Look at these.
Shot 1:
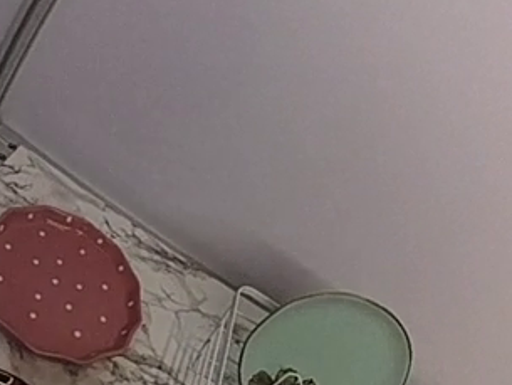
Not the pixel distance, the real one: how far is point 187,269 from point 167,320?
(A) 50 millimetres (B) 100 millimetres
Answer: B
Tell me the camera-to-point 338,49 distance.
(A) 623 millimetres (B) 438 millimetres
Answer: A
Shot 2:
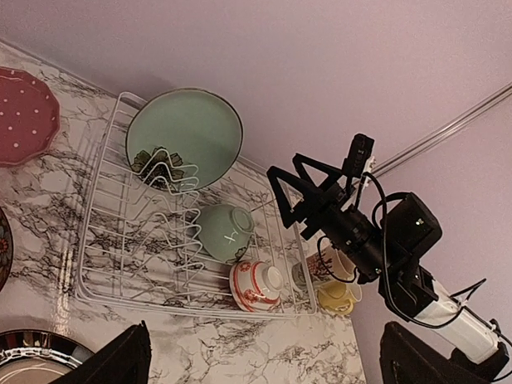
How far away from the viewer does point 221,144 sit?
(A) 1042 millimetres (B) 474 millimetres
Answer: B
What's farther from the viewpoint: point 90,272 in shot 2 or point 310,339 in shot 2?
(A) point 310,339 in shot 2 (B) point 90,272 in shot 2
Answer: A
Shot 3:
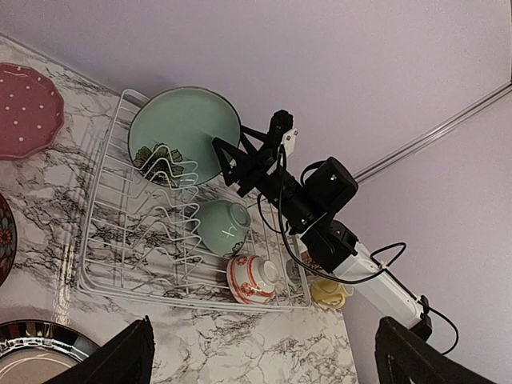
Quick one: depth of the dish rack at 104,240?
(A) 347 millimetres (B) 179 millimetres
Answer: A
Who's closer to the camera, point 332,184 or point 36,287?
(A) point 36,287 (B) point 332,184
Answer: A
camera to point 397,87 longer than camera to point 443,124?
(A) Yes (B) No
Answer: B
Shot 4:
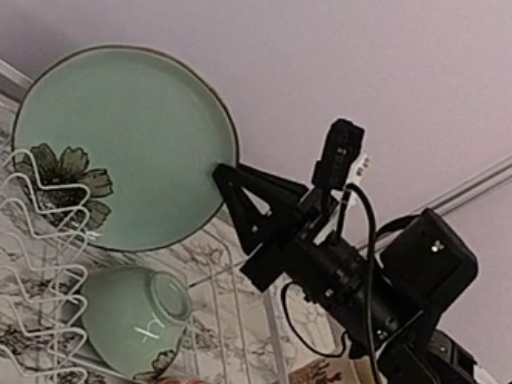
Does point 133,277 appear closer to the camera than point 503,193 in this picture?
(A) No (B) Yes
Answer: B
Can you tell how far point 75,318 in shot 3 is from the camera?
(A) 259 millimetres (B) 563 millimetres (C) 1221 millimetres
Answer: A
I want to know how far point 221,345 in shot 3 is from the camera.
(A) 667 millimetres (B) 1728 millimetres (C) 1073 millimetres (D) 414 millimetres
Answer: D
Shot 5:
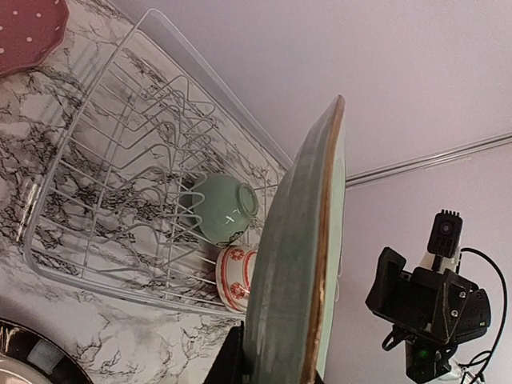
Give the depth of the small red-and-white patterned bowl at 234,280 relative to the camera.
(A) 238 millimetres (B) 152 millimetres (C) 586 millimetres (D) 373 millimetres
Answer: D
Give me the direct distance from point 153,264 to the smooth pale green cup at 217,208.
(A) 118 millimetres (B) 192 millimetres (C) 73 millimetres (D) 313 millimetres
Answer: A
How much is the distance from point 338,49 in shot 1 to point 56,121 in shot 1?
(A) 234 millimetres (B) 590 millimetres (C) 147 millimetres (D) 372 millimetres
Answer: D
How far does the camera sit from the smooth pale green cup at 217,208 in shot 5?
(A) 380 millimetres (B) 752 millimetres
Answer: A
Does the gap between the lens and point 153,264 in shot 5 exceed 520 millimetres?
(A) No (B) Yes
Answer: A
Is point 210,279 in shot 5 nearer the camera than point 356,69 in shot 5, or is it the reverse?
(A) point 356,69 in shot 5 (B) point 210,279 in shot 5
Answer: B
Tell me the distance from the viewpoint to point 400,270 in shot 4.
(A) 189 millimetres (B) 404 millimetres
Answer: B
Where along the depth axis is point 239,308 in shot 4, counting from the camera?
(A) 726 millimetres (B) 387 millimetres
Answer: A
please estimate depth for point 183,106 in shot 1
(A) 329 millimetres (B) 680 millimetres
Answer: B
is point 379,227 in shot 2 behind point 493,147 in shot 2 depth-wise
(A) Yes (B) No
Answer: B
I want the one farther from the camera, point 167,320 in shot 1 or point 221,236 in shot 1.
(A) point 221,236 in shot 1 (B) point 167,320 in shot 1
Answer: A
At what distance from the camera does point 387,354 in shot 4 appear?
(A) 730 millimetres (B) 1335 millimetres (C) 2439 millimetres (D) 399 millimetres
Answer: D
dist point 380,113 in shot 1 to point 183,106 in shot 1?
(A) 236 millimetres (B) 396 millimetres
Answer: A
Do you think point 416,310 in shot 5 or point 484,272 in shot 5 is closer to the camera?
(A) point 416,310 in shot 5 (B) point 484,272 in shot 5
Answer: A
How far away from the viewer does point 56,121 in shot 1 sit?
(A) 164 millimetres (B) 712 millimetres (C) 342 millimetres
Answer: B
